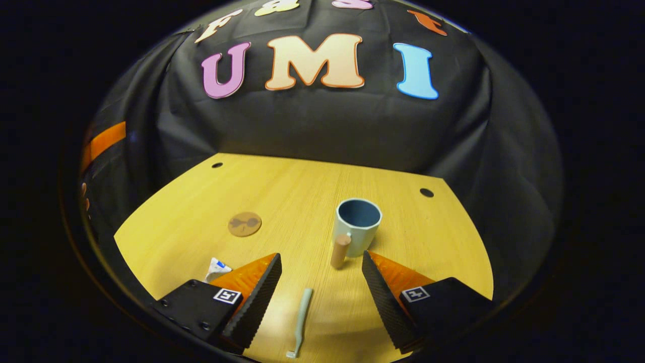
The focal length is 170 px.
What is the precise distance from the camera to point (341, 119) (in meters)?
0.547

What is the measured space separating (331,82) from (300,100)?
13.9 centimetres

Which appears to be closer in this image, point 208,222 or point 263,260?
point 263,260

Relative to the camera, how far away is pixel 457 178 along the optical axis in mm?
588

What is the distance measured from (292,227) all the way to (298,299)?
183 mm

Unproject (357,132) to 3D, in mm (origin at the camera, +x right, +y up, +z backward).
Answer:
(127, 225, -569)

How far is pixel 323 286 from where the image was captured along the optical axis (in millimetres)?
226

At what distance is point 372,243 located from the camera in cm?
31.3

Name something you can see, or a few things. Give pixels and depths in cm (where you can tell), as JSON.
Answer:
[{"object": "toothbrush", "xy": [302, 321]}, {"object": "toothpaste", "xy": [217, 267], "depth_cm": 20.8}, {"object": "desk", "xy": [282, 186], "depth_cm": 49.5}, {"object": "coaster", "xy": [245, 224], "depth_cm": 33.9}, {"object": "cup", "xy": [357, 225]}]

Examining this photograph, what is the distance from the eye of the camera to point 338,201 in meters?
0.441

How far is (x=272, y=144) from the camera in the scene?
2.108 feet

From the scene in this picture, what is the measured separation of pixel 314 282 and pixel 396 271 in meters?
0.193

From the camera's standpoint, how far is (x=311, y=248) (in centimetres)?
30.1

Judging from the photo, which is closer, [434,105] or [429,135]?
[434,105]

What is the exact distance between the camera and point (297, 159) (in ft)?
2.233

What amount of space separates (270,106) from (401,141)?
534mm

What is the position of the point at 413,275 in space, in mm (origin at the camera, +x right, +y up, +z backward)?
(65, -73, -85)

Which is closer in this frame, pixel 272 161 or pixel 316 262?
pixel 316 262
